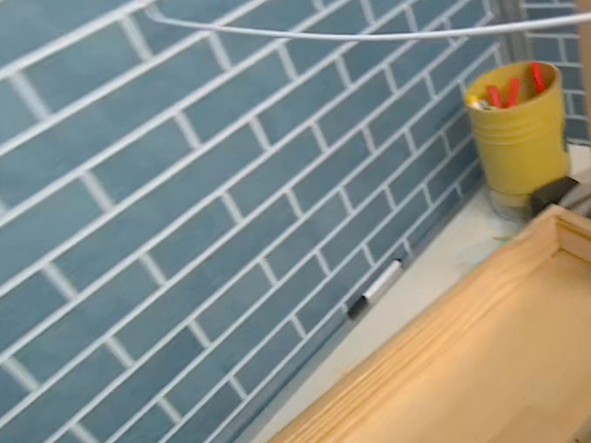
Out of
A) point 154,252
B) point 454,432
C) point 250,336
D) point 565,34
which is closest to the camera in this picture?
point 454,432

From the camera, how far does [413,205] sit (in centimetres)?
77.8

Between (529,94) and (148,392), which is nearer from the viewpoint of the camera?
(148,392)

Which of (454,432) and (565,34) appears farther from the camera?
(565,34)

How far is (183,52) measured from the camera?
56.7 cm

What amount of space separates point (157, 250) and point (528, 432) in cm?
36.6

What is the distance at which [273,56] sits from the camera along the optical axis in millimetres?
621

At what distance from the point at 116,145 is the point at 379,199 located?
1.034 feet

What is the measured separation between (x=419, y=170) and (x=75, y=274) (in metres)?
0.422

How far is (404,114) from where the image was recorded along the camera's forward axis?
0.741 meters

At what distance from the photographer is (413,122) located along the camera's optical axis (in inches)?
29.71

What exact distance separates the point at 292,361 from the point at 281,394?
40 mm

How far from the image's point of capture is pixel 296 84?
641 millimetres

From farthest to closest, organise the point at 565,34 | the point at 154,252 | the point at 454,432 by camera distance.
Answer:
the point at 565,34 > the point at 154,252 > the point at 454,432

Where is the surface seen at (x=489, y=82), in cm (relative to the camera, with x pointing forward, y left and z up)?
(68.7, -24.0, 16.0)

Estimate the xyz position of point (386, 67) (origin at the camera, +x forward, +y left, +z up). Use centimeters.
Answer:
(71.2, -11.5, 17.5)

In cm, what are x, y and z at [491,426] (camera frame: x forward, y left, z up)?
(49.0, -17.5, -17.3)

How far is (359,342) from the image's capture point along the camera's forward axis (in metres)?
0.666

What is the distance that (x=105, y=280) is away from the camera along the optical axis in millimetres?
559

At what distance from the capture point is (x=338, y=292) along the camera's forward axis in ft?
2.368

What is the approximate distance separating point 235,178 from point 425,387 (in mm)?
271

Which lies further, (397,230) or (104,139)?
(397,230)

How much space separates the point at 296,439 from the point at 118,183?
10.16 inches
